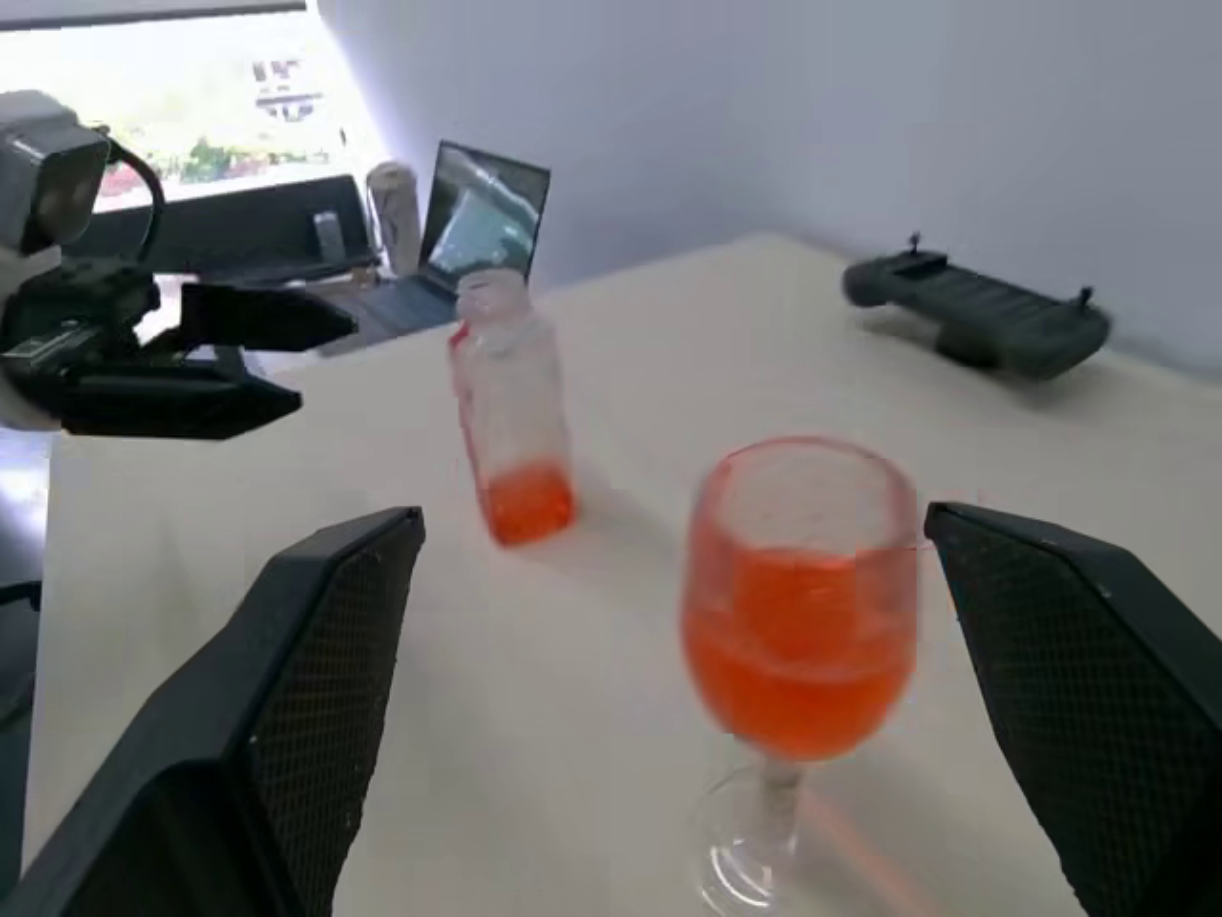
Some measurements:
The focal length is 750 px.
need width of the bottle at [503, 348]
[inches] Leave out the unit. 2.1
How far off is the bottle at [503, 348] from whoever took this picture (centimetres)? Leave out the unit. 37.1
